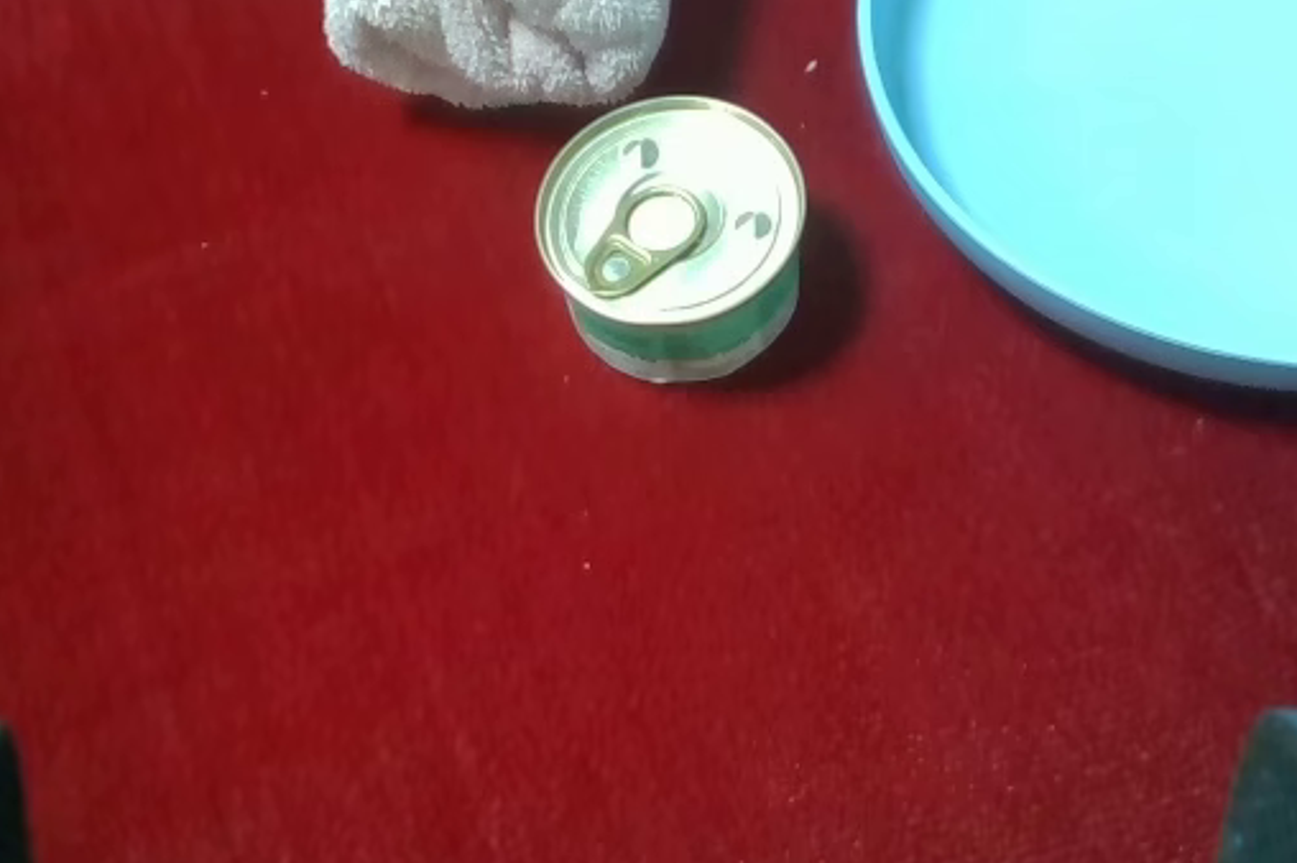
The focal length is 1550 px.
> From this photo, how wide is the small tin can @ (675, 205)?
I'd estimate 0.064 metres.
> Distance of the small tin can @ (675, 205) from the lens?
About 0.387 metres from the camera.
